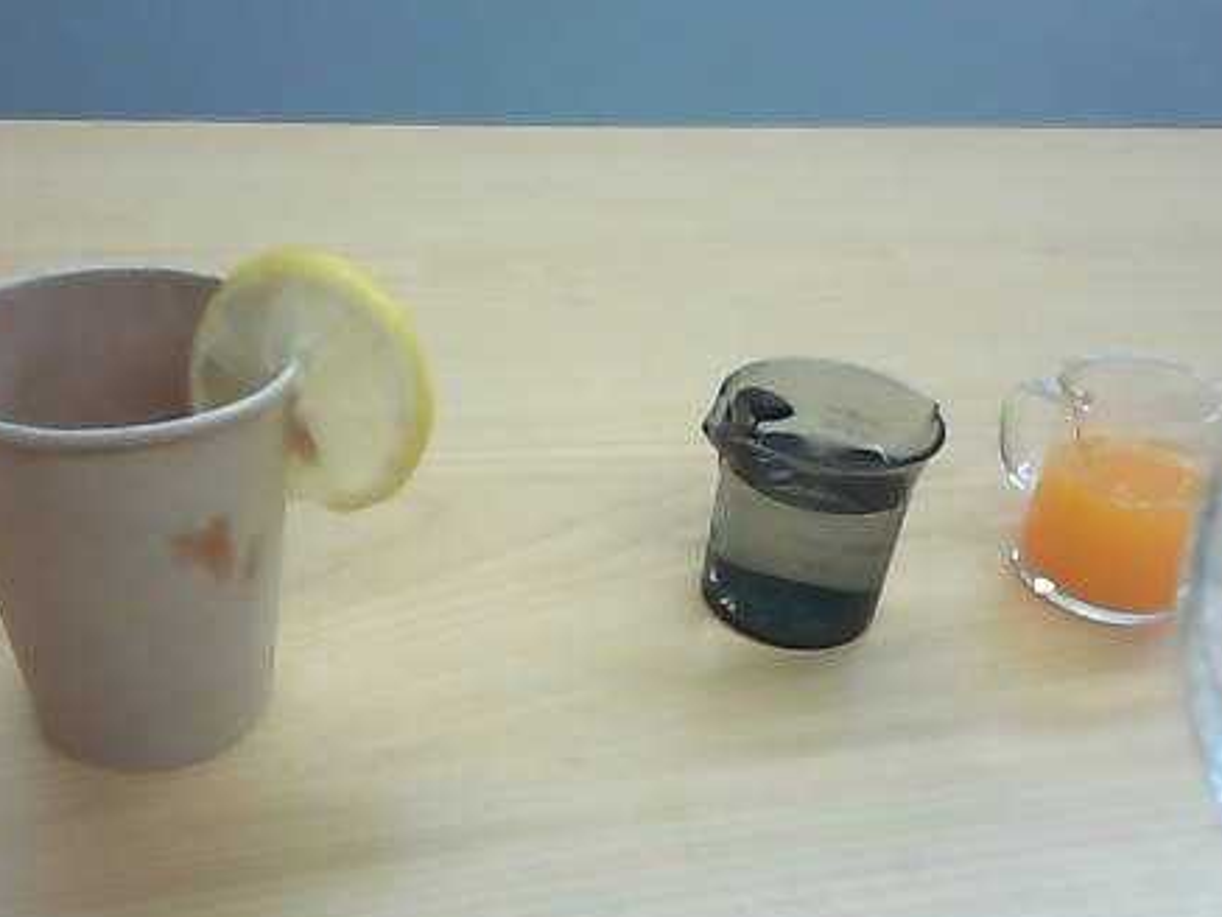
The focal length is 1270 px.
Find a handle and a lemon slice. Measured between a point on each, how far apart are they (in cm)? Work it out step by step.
Handle: at (1027, 437), depth ~ 40.5 cm
Lemon slice: at (306, 306), depth ~ 25.4 cm
Gap in the image plane ~ 19.8 cm
Depth gap = 40.5 - 25.4 = 15.1 cm
Distance = sqrt(gap in the image plane**2 + depth gap**2) = sqrt(19.8**2 + 15.1**2) = 24.9 cm
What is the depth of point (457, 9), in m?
0.658
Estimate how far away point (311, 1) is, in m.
0.635
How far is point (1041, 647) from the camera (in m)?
0.358
